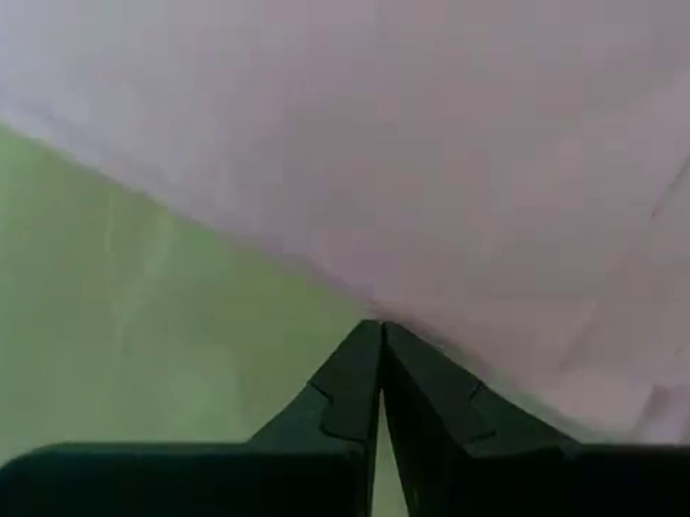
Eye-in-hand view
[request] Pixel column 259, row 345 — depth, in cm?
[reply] around 10.5 cm
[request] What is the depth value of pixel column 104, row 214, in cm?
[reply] around 9.9 cm
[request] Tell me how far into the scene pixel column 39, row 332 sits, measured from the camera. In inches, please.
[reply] around 3.9 in
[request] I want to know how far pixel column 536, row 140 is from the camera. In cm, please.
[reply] around 10.5 cm
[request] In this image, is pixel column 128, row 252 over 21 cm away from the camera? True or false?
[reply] false
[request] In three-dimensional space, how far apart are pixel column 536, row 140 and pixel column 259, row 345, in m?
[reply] around 0.078 m
